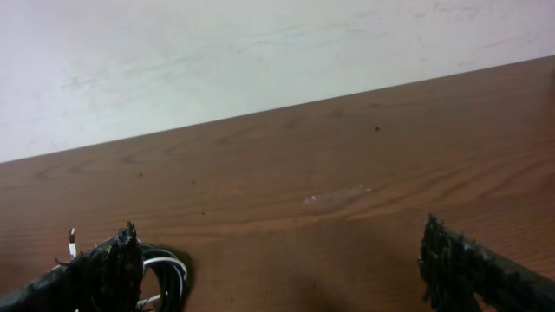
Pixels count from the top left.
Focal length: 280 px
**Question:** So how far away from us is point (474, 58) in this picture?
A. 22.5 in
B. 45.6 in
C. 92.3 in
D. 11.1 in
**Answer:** A

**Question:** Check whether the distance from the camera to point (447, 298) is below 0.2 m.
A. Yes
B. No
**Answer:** A

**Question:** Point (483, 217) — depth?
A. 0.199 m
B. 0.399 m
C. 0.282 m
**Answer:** C

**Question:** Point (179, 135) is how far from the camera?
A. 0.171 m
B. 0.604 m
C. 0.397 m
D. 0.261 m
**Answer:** B

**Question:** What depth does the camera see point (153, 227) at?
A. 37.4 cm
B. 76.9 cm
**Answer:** A

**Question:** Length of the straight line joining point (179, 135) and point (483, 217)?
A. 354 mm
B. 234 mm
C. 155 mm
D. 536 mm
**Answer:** D

